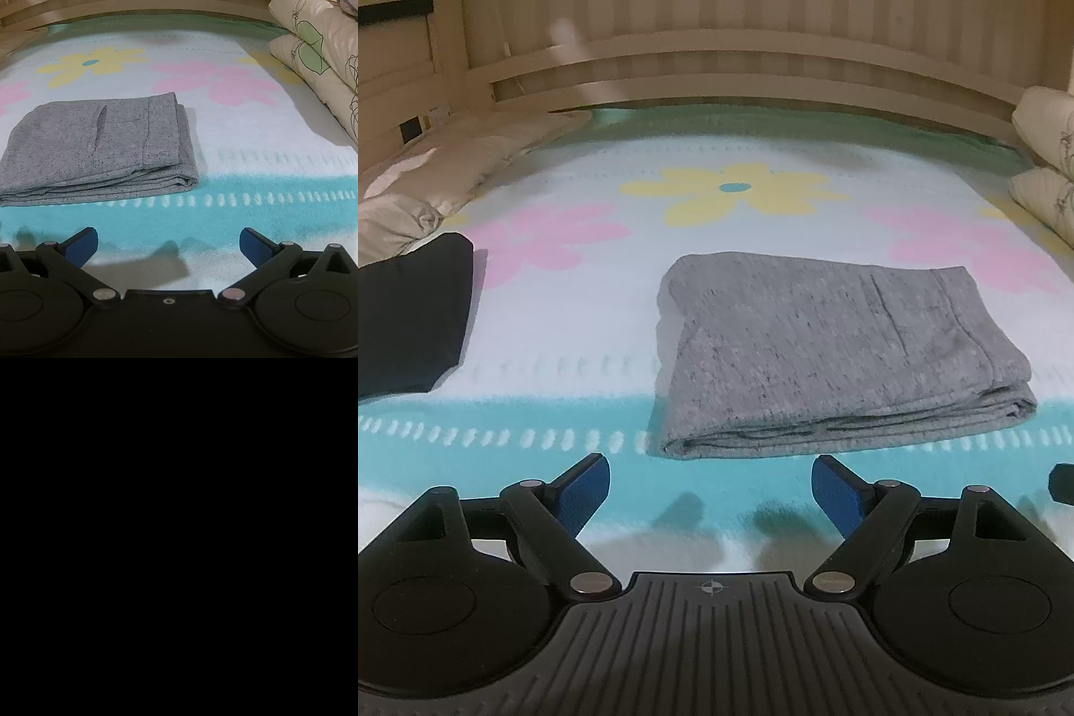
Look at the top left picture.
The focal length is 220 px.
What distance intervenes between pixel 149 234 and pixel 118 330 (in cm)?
20.7

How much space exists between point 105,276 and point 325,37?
2.139ft

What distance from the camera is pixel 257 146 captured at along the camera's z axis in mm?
367

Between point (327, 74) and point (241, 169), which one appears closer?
point (241, 169)

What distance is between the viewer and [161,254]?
235 millimetres

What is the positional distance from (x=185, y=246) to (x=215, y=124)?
24.3 cm

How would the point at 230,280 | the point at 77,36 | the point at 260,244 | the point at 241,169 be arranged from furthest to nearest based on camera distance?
1. the point at 77,36
2. the point at 241,169
3. the point at 230,280
4. the point at 260,244

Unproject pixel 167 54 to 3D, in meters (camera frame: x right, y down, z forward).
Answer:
(-0.034, -0.391, 0.610)

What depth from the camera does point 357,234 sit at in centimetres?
25.7

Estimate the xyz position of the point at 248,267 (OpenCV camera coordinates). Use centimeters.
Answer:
(8.1, 10.1, 22.9)

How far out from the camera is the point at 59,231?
0.237 m

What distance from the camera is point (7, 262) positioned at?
2.71 inches

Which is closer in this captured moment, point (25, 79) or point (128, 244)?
point (128, 244)

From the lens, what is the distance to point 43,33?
2.764 feet

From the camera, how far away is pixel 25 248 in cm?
21.7

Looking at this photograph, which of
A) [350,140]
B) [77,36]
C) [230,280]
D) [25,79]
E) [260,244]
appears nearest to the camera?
[260,244]

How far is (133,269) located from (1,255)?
0.169m

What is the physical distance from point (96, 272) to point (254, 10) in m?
1.350

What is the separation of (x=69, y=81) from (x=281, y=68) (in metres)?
0.642

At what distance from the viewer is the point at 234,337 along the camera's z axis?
0.042m

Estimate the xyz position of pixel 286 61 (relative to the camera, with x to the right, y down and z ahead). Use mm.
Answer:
(344, -375, 567)

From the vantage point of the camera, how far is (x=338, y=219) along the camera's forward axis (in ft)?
0.905

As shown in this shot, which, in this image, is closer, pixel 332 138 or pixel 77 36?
pixel 332 138
